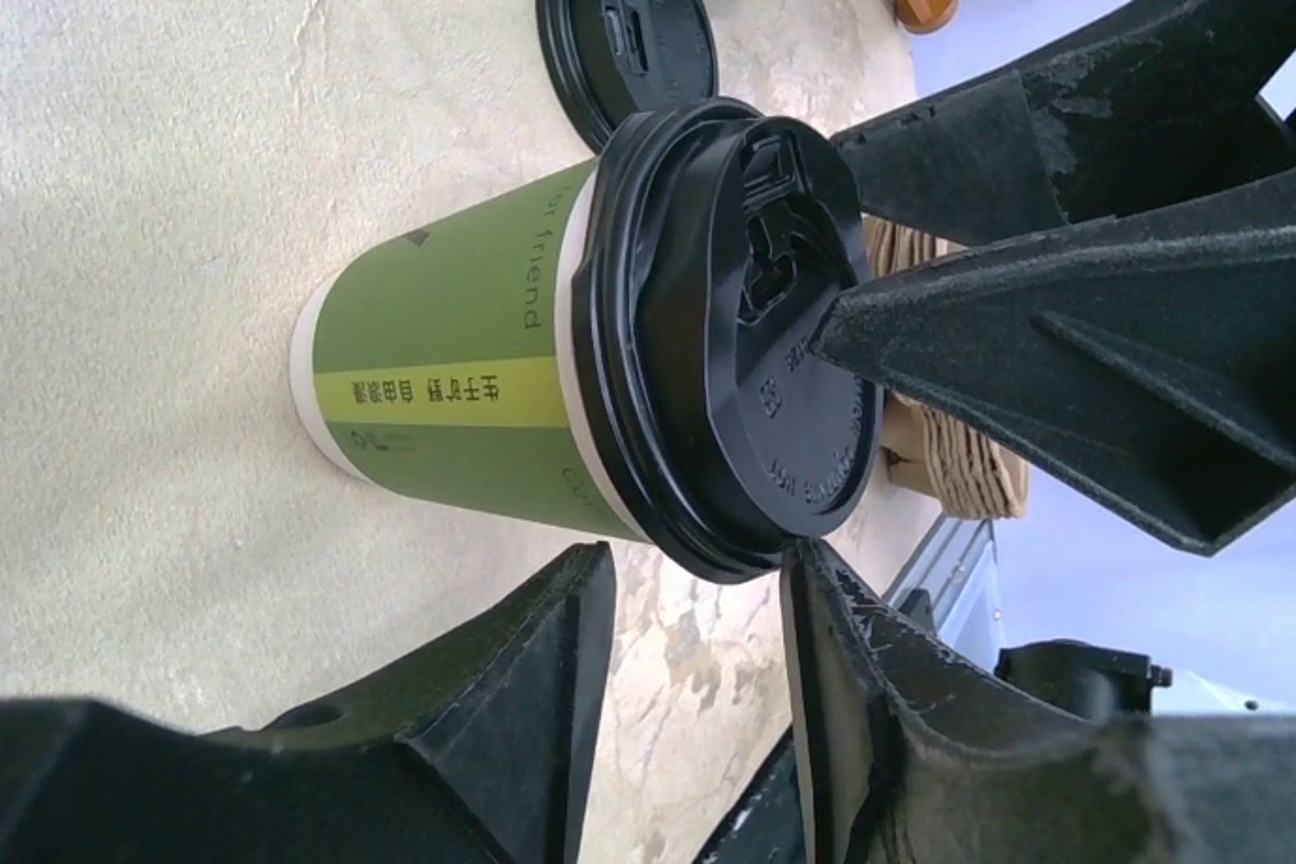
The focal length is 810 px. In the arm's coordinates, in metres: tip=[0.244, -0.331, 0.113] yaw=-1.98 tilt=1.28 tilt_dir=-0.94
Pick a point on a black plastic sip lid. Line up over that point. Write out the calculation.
Black plastic sip lid: pixel (622, 19)
Spot straight below the gripper: (700, 557)
Error right in the picture: about 0.069 m (measured in the arm's xy plane; from this camera angle, the point appears left of the landing spot)
Error up in the picture: about 0.177 m
Picture right, in the arm's axes = (cos(yaw), sin(yaw)) = (cos(-1.98), sin(-1.98)) = (-0.398, -0.917)
Picture up, in the arm's axes = (-sin(yaw), cos(yaw)) = (0.917, -0.398)
Move = error right * picture right + error up * picture up = 0.069 * (-0.398, -0.917) + 0.177 * (0.917, -0.398) = (0.135, -0.134) m
Target = tip + move = (0.244, -0.331) + (0.135, -0.134) = (0.379, -0.465) m
Length of the move = sqrt(0.135^2 + (-0.134)^2) = 0.190 m
Already lined up (within 0.02 m)? 0.190 >= 0.02, so no
